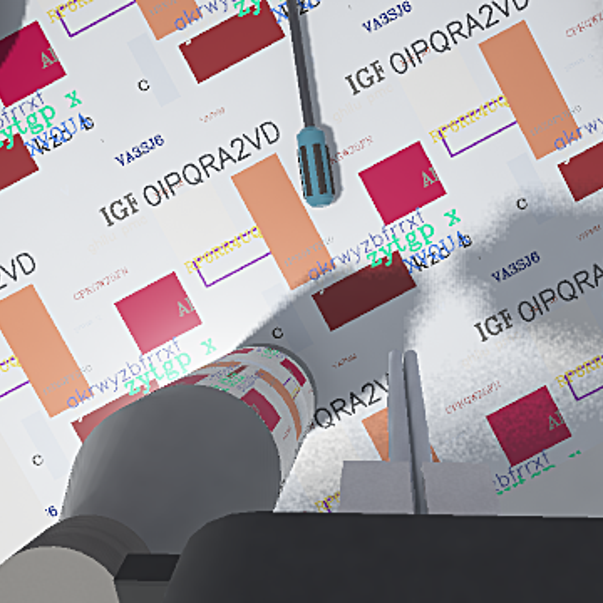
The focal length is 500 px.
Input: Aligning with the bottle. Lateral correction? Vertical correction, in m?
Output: Lining the jaws up with the bottle requires a translation of 0.062 meters left and 0.007 meters down.
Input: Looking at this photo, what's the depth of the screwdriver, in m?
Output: The depth at the screwdriver is 0.259 meters.
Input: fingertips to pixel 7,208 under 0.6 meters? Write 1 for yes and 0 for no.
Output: 1
